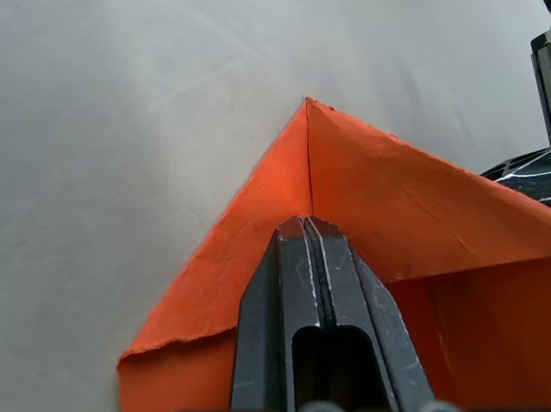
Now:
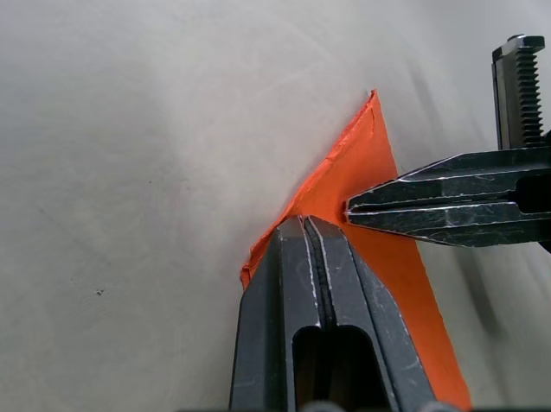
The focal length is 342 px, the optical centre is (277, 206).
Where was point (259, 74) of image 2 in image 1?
[149, 86]
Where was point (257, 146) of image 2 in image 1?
[142, 181]
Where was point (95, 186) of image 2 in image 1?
out of view
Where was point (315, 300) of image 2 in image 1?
on the gripper
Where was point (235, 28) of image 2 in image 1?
[118, 27]
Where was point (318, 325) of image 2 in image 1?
on the gripper
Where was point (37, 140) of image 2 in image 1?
out of view
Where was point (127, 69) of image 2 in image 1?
out of view
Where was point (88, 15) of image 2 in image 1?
out of view
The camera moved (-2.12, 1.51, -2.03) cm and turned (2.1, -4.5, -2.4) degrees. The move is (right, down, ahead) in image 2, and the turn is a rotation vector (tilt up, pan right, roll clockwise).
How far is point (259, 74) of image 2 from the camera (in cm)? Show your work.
Same point in image 1: (149, 86)
Lens distortion: small
Corrected for the turn = (149, 86) rotated by (-2.1, 4.5, 2.4) degrees = (185, 98)
Shift in x = 185 − 259 = -74 px
Pixels from centre = 185 − 277 = -92 px
Depth = (focal length × move right − pixels from centre × move ahead) ÷ shift = (342 × (-2.12) − (-92) × (-2.03)) ÷ (-74) = (-725.04 − 186.76) ÷ (-74) = -911.8 ÷ (-74) = 12.3 cm
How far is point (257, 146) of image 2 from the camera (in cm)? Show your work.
Same point in image 1: (142, 181)
Lens distortion: small
Corrected for the turn = (142, 181) rotated by (-2.1, 4.5, 2.4) degrees = (173, 189)
Shift in x = 173 − 257 = -84 px
Pixels from centre = 173 − 277 = -104 px
Depth = (focal length × move right − pixels from centre × move ahead) ÷ shift = (342 × (-2.12) − (-104) × (-2.03)) ÷ (-84) = (-725.04 − 211.12) ÷ (-84) = -936.16 ÷ (-84) = 11.1 cm
